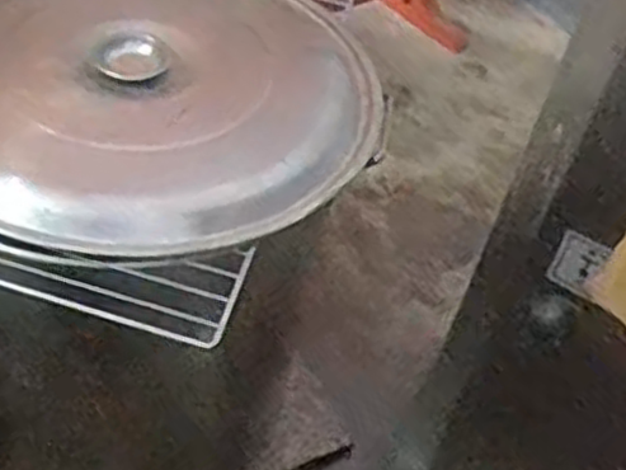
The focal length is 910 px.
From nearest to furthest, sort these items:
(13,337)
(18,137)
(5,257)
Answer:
(5,257)
(18,137)
(13,337)

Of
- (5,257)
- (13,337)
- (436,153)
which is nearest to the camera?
(5,257)

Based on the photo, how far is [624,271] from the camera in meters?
0.218

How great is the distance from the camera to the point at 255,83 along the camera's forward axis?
0.865 metres

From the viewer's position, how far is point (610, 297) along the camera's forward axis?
0.223 metres

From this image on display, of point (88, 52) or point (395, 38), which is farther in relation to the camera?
point (395, 38)

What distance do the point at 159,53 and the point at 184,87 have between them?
0.040 meters

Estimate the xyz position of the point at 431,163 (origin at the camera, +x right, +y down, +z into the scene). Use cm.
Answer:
(20.5, -12.6, 162.4)

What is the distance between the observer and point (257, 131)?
2.687 feet

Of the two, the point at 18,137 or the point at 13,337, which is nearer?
the point at 18,137

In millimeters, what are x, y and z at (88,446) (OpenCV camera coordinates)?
(-256, 241, 1031)

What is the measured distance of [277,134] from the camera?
2.697 feet

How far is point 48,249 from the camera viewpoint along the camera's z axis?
2.308ft

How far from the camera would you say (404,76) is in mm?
1724

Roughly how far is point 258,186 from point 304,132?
102mm

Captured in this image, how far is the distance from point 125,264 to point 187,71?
229mm

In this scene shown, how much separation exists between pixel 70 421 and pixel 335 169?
1.492ft

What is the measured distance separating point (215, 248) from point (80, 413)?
0.395 metres

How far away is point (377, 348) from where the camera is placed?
4.033ft

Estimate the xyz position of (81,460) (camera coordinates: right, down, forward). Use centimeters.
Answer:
(-26.3, 25.7, 103.1)

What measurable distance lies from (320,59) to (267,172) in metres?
0.170

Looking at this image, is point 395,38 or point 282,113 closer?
point 282,113

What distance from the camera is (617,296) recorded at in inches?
8.72
